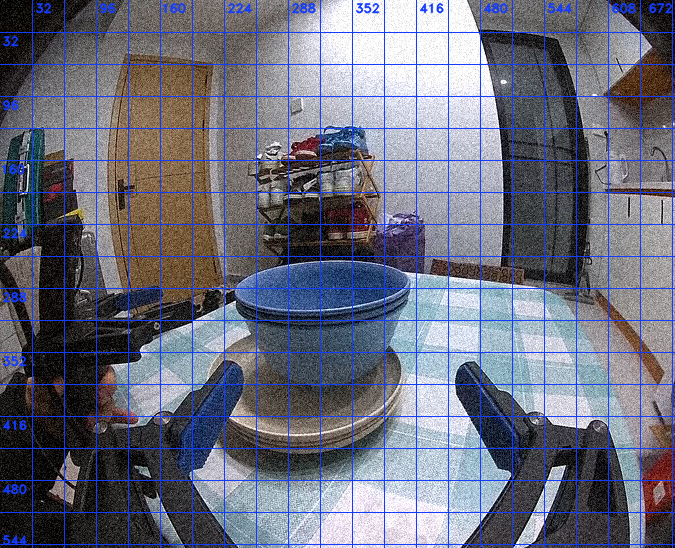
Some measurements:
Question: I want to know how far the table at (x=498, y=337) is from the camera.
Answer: 13 inches.

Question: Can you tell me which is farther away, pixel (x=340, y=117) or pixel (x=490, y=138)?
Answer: Pixel (x=340, y=117).

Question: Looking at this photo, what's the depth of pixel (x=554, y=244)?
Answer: 57 inches.

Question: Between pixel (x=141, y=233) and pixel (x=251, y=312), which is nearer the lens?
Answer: Pixel (x=251, y=312).

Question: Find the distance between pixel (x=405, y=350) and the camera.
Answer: 13 inches.

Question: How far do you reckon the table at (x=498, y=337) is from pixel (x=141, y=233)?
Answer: 83 inches.

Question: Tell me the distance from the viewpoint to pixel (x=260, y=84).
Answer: 55 inches.

